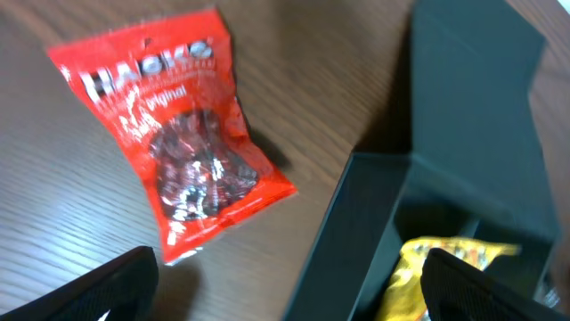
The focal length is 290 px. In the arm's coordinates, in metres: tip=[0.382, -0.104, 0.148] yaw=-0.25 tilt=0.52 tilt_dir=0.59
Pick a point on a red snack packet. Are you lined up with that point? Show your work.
Red snack packet: at (147, 72)
Spot straight below the gripper: (224, 194)
Offset right in the picture: about -0.051 m
Offset up in the picture: about 0.085 m
Picture right, in the arm's axes = (cos(yaw), sin(yaw)) = (cos(-0.25), sin(-0.25)) = (0.969, -0.247)
Picture up, in the arm's axes = (-sin(yaw), cos(yaw)) = (0.247, 0.969)
Move = offset right * picture right + offset up * picture up = -0.051 * (0.969, -0.247) + 0.085 * (0.247, 0.969) = (-0.028, 0.095) m
Target = tip + move = (0.382, -0.104) + (-0.028, 0.095) = (0.354, -0.009) m
Distance to move = sqrt((-0.028)^2 + 0.095^2) = 0.099 m
Lined up (within 0.02 m)? 0.099 >= 0.02, so no
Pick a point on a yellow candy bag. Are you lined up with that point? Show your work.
Yellow candy bag: at (403, 308)
Spot straight below the gripper: (224, 194)
Offset right in the picture: about 0.168 m
Offset up in the picture: about -0.119 m
Picture right, in the arm's axes = (cos(yaw), sin(yaw)) = (cos(-0.25), sin(-0.25)) = (0.969, -0.247)
Picture up, in the arm's axes = (-sin(yaw), cos(yaw)) = (0.247, 0.969)
Move = offset right * picture right + offset up * picture up = 0.168 * (0.969, -0.247) + (-0.119) * (0.247, 0.969) = (0.133, -0.157) m
Target = tip + move = (0.382, -0.104) + (0.133, -0.157) = (0.515, -0.261) m
Distance to move = sqrt(0.133^2 + (-0.157)^2) = 0.206 m
Lined up (within 0.02 m)? 0.206 >= 0.02, so no
